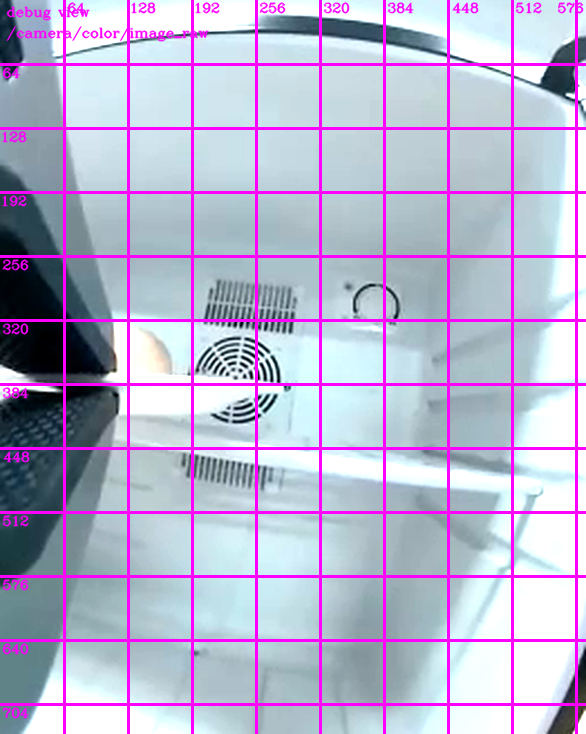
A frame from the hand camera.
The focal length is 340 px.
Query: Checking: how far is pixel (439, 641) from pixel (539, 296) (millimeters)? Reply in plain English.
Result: It's about 218 millimetres.
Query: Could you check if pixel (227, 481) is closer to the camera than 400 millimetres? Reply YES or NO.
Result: YES
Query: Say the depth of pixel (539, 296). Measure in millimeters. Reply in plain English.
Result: About 152 millimetres from the camera.
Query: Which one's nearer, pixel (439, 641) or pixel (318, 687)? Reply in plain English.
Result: Pixel (439, 641).
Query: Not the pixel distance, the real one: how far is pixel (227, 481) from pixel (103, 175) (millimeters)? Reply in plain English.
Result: Roughly 279 millimetres in a straight line.
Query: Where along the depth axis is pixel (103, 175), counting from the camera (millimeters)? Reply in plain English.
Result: 223 millimetres from the camera.
